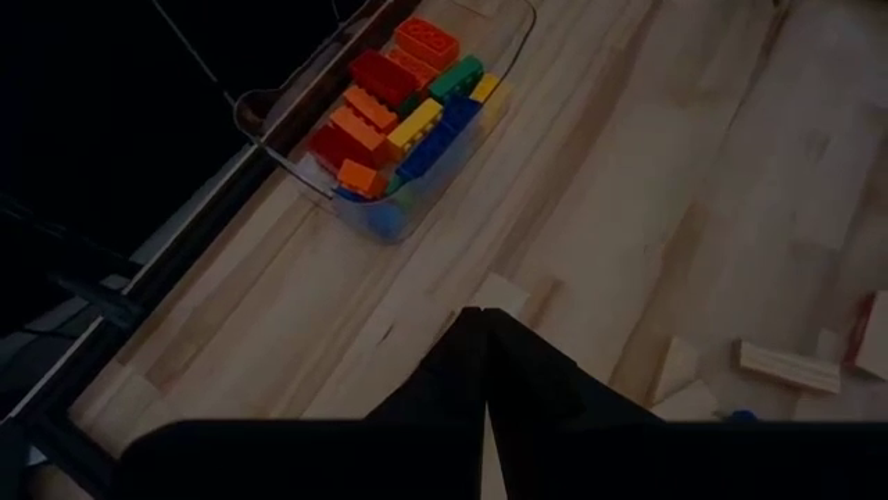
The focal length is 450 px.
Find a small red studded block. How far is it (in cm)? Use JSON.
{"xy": [421, 36], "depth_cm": 50.6}
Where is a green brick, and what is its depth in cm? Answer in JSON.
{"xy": [454, 84], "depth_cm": 46.8}
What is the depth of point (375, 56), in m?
0.491
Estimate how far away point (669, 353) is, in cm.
39.6
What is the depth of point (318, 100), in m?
0.498
